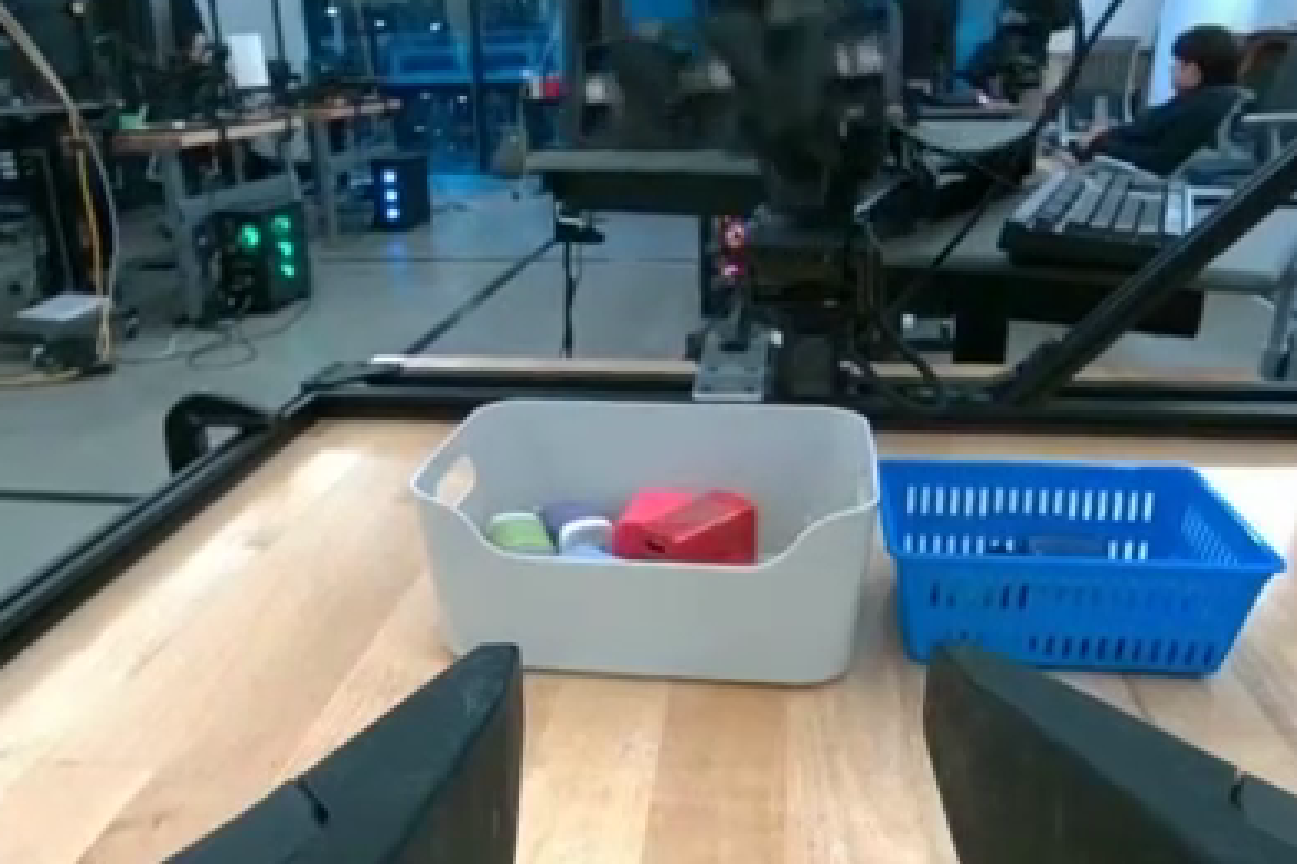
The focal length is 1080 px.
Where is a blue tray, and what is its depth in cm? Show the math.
Position in the image: (1080, 564)
Edges: (897, 560), (1274, 574)
Size in the image = √((1274 − 897)² + (574 − 560)²) = 377 px
Physical size ≈ 14.2 cm
Depth = focal length × physical size / size in the image = 1080 × 14.2 / 377 = 40.7 cm
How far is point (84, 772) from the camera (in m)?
0.405
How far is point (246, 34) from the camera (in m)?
4.665
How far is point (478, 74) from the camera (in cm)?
498.8
